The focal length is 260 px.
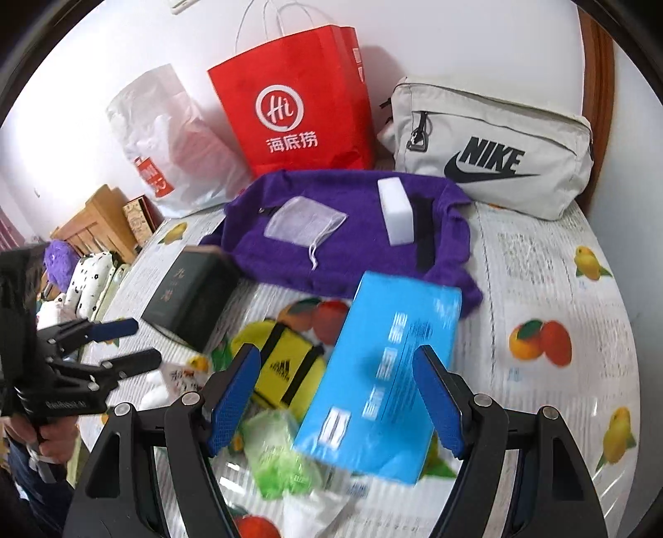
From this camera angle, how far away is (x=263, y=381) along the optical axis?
0.22m

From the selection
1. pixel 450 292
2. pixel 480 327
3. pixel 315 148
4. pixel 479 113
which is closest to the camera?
pixel 450 292

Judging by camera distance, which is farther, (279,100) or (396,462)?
(279,100)

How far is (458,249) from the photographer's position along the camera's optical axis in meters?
0.25

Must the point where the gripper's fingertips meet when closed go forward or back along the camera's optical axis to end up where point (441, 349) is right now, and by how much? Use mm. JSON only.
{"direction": "forward", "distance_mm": 35}

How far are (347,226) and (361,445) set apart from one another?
277 millimetres

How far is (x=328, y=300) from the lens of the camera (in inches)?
11.06

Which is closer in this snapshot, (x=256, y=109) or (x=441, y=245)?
(x=441, y=245)

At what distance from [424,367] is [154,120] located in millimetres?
512

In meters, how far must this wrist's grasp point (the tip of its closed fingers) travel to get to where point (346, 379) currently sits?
0.05

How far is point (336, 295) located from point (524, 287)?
0.717ft

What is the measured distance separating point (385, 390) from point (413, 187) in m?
0.30

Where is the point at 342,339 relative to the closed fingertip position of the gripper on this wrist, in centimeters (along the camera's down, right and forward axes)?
(0.7, 0.3, 6.1)

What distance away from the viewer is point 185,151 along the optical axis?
35.6 cm

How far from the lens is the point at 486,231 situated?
29.4cm

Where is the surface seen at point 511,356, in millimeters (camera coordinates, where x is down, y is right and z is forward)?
(71, 168, 195)

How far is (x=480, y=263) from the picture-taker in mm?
267

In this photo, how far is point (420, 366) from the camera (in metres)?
0.11

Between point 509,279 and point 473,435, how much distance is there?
0.810 ft

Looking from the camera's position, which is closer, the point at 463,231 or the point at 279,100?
the point at 463,231

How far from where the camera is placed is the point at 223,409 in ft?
0.24

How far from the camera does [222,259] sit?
0.952ft

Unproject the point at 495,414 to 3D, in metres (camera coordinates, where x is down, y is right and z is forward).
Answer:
(0.043, 0.051, 0.062)

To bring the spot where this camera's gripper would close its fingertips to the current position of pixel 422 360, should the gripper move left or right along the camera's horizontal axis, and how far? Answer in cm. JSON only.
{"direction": "right", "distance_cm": 3.7}

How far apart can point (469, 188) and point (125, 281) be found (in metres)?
0.67

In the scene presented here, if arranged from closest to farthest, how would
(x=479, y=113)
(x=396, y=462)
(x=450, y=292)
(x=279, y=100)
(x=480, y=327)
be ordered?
1. (x=396, y=462)
2. (x=450, y=292)
3. (x=480, y=327)
4. (x=479, y=113)
5. (x=279, y=100)

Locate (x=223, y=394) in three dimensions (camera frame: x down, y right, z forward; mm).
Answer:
(39, -39, 76)
